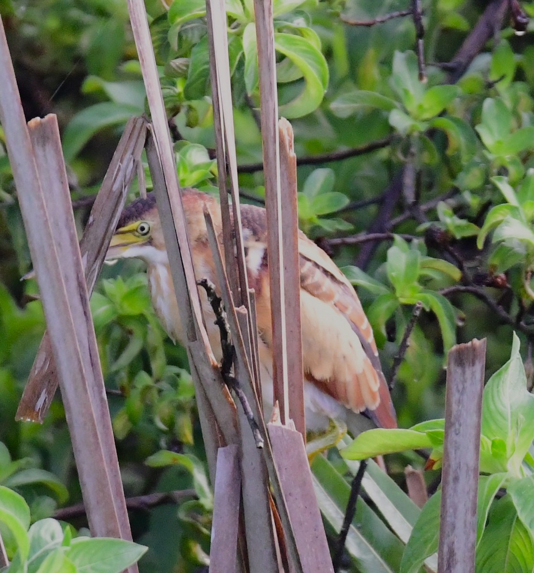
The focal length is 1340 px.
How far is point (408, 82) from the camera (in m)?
0.923
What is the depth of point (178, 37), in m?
0.832
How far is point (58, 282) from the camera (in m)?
0.627
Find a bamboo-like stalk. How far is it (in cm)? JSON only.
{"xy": [293, 275], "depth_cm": 67.0}
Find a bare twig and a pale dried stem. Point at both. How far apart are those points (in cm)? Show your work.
Bare twig: pixel (229, 356), depth ~ 65.2 cm
Pale dried stem: pixel (91, 259), depth ~ 69.6 cm
Offset in the image plane ~ 8.7 cm
Depth offset = 69.6 - 65.2 = 4.4 cm
Distance = sqrt(offset in the image plane**2 + depth offset**2) = sqrt(8.7**2 + 4.4**2) = 9.7 cm
